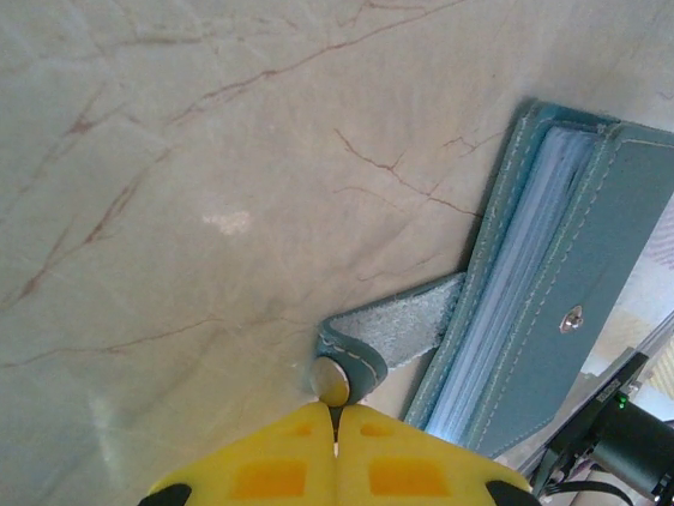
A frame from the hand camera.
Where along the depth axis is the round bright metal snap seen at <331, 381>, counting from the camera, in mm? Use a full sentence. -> The distance between the lens and the round bright metal snap seen at <331, 381> is 88mm.
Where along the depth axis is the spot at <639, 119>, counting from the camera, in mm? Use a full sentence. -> The distance between the lens and the spot at <639, 119> is 156mm.
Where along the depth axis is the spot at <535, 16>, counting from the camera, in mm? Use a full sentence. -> The distance between the lens and the spot at <535, 16> is 89mm.
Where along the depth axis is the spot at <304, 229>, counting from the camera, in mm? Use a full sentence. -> The distance between the lens and the spot at <304, 229> is 74mm.
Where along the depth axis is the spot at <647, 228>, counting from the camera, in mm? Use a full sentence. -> The distance between the lens and the spot at <647, 228> is 139mm.
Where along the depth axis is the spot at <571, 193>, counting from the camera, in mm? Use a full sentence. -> The distance between the lens and the spot at <571, 193> is 100mm.
